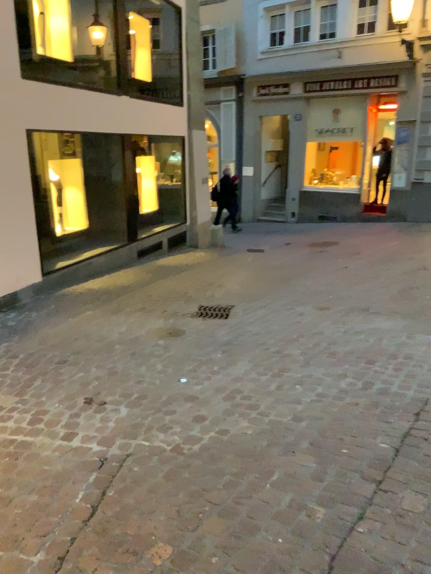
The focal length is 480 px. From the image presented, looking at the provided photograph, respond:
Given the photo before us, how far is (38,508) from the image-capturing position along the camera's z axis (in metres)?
2.07

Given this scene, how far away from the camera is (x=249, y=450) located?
2.45 metres

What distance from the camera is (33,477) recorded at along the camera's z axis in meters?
2.28

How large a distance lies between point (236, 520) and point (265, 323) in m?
2.75

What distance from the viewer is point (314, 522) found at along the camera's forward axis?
1906mm

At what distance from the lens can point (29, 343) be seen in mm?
4062

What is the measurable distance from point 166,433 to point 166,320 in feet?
6.93

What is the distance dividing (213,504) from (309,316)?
2898mm

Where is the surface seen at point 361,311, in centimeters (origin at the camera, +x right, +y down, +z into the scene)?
(147, 31, 477)

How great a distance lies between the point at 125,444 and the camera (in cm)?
257

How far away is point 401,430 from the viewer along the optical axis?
2.53m

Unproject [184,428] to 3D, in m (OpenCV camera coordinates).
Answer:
(-0.17, 0.84, 2.71)

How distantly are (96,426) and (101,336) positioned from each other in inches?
61.7

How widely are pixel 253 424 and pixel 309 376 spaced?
76cm

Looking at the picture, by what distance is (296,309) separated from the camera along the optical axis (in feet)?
16.3

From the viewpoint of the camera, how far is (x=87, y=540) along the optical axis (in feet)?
6.21

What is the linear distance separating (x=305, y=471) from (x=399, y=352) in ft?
5.80

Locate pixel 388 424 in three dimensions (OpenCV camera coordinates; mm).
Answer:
(947, 781, 2604)

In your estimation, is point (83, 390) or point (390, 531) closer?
point (390, 531)
